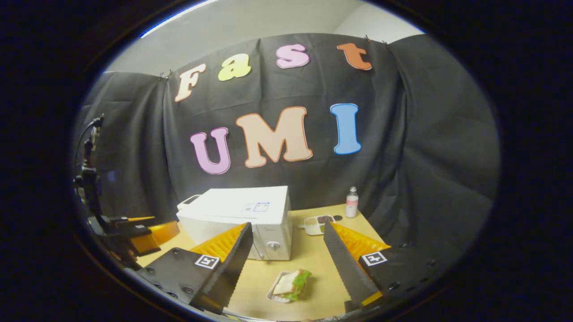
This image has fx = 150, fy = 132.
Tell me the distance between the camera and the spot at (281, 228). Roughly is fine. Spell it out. Thirty-eight centimetres
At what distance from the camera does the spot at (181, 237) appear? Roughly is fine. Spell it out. Fifty-seven centimetres
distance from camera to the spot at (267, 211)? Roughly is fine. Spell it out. Forty-four centimetres
